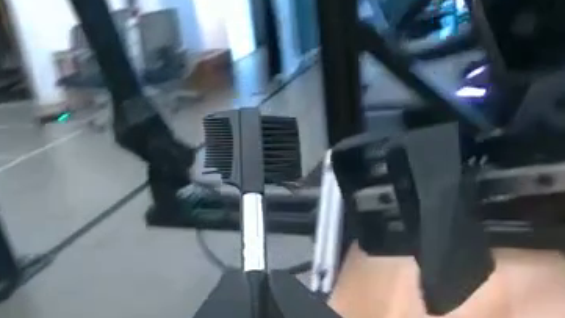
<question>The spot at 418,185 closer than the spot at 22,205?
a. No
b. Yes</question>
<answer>b. Yes</answer>
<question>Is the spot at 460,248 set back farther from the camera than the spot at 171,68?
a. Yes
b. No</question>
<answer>b. No</answer>
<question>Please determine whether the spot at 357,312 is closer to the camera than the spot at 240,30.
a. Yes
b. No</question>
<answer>a. Yes</answer>
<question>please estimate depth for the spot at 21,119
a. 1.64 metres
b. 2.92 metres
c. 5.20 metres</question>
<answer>c. 5.20 metres</answer>
